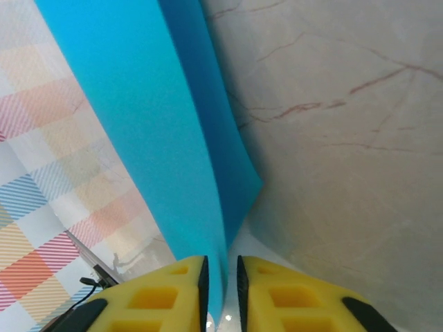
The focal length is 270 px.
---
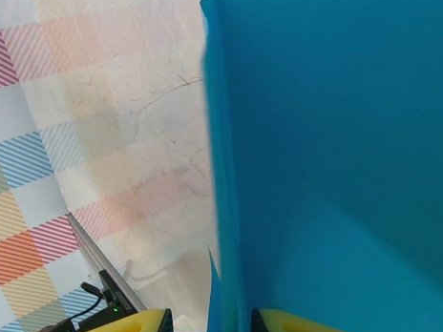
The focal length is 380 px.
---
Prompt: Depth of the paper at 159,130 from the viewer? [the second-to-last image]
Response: Depth: 102mm.

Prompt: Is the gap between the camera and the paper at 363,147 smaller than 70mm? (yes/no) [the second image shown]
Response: No.

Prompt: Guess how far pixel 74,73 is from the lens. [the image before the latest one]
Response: I'd say 134mm.

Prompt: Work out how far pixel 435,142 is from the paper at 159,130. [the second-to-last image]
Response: Somewhere around 82mm.

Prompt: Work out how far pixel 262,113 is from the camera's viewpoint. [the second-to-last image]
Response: Its depth is about 70mm.

